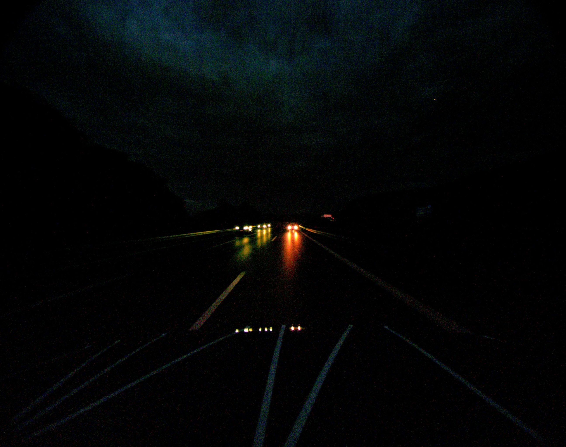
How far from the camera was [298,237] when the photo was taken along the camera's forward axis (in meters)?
22.8

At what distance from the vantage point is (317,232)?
842 inches

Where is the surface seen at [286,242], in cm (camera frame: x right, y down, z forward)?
(18, 143, 1666)

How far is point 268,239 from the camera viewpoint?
20413mm

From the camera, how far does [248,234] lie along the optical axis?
92.3 ft

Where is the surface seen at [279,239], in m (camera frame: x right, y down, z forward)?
(-0.51, 1.38, 20.48)

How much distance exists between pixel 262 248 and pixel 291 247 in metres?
1.98

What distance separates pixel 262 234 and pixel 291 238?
28.2ft

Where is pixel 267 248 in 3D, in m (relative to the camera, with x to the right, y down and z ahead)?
(-1.11, 1.51, 13.45)

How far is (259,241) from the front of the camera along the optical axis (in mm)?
17574

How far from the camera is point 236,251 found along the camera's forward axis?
12.2 metres

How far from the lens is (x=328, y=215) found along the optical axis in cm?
6969

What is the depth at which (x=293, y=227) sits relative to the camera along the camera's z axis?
4229 centimetres

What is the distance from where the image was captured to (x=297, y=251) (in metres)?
11.3

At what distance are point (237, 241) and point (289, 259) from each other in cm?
1057
